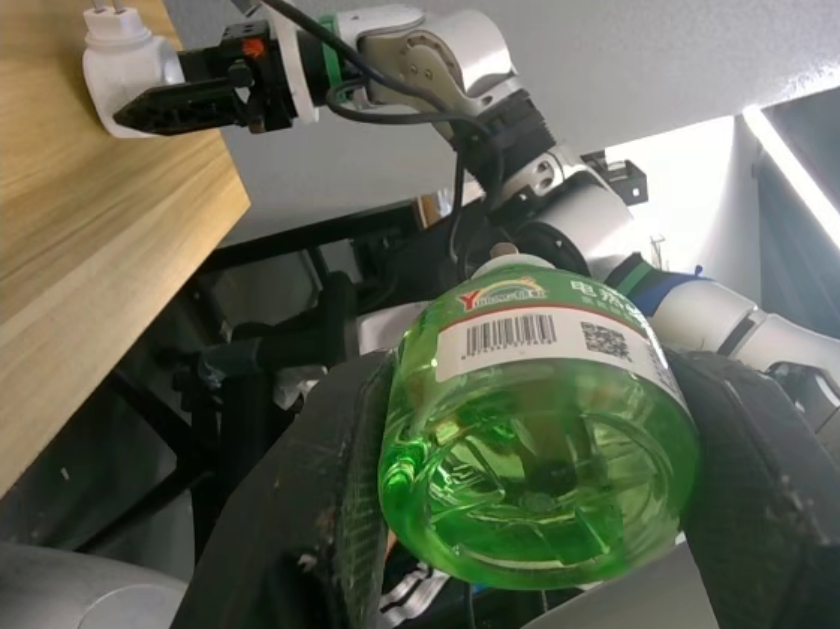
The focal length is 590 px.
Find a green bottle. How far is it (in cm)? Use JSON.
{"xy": [541, 448], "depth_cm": 7.5}
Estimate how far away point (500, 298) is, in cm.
8.3
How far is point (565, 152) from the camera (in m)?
0.357
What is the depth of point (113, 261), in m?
0.305
